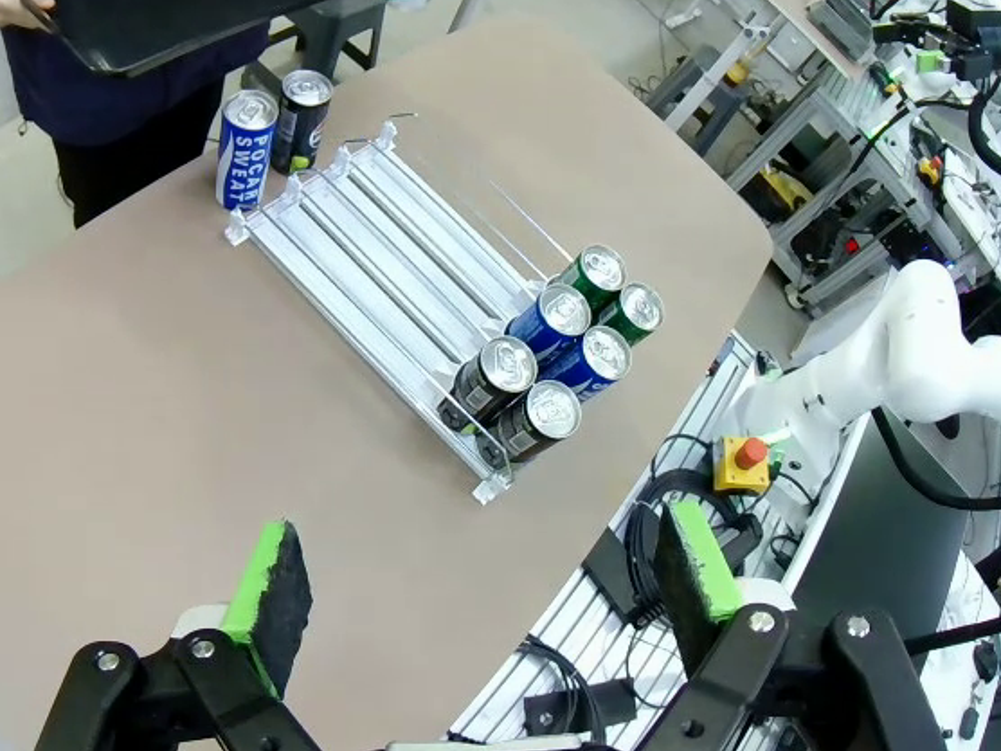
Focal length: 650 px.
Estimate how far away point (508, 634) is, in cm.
57.2
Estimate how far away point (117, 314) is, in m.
0.58
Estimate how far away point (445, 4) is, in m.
2.46
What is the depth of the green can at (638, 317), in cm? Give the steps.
Actual span ~ 4.7 cm
Opposite edges: (617, 298), (653, 331)
Apparent span = sqrt((653 - 617)**2 + (331 - 298)**2) = 49 px
Depth = focal length * actual span / apparent span = 650 * 4.7 / 49 = 62.3 cm
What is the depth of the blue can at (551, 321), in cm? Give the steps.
Actual span ~ 4.7 cm
Opposite edges: (534, 304), (572, 342)
Apparent span = sqrt((572 - 534)**2 + (342 - 304)**2) = 54 px
Depth = focal length * actual span / apparent span = 650 * 4.7 / 54 = 56.6 cm
